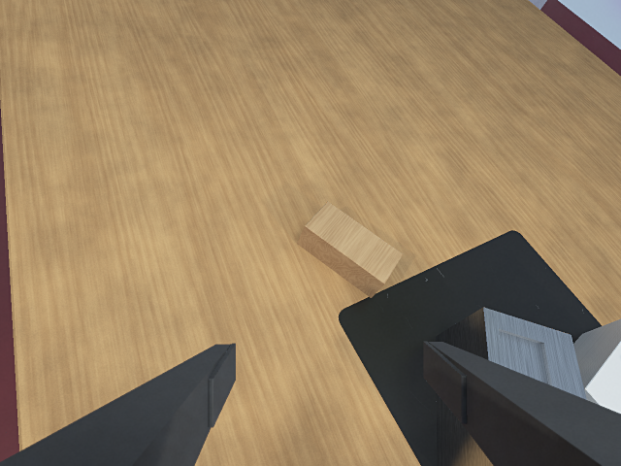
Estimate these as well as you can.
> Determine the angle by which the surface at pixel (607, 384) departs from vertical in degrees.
Around 90°.
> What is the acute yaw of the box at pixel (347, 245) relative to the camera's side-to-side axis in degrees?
Around 34°.
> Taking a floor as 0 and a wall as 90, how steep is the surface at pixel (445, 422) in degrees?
Around 90°.
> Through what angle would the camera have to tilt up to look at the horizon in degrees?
Around 53°.
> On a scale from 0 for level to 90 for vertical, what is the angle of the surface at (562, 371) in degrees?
Around 0°.
